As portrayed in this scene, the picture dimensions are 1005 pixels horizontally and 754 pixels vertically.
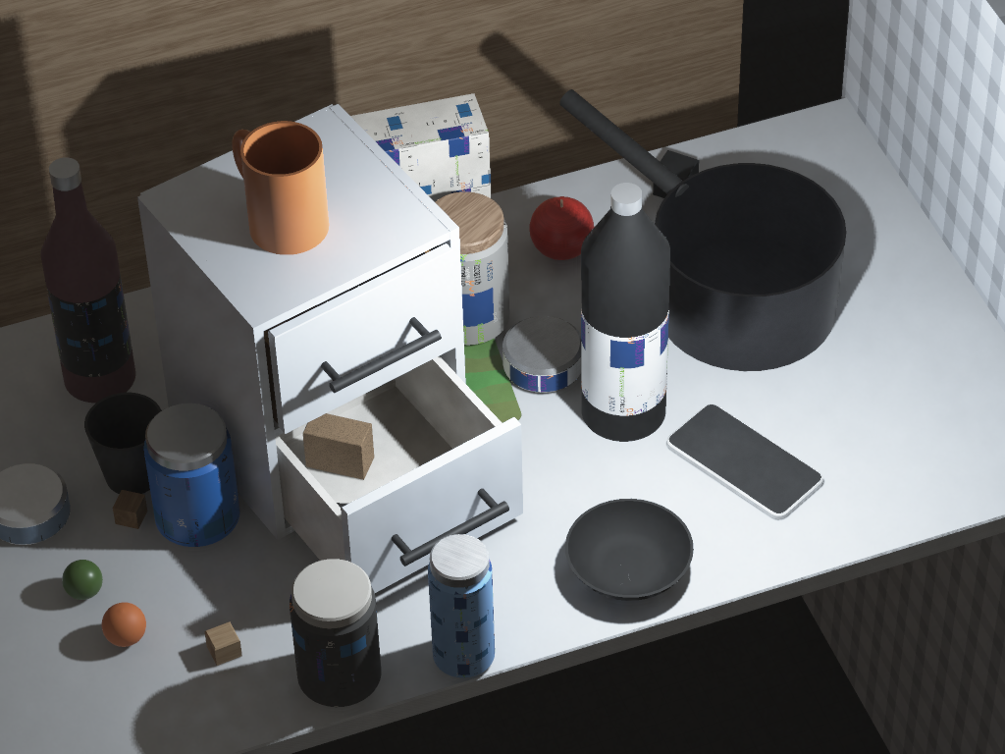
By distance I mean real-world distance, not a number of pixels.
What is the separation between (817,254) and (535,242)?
0.997 ft

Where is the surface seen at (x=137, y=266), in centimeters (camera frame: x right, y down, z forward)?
(-44.8, -13.6, 375.5)

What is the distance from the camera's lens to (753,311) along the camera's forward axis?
3143 mm

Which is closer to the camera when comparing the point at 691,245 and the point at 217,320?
the point at 217,320

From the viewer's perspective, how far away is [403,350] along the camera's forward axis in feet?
9.582

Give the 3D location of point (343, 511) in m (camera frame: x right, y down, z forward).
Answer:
(-0.151, 0.127, 2.900)

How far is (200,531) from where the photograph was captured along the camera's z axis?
3.041m

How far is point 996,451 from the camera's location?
313.0 centimetres

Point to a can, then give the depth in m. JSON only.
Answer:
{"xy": [31, 504], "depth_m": 3.061}

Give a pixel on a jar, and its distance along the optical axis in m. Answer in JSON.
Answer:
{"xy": [335, 633], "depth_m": 2.838}

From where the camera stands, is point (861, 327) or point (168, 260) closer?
point (168, 260)

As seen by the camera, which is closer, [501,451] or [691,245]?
[501,451]

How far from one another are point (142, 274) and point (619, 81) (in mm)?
641

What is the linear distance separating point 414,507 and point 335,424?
0.174 m

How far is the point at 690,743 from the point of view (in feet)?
13.176

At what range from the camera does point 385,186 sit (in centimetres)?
296.8

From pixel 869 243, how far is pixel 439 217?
0.612 m

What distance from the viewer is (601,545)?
9.998 feet

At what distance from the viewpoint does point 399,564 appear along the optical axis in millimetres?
2996
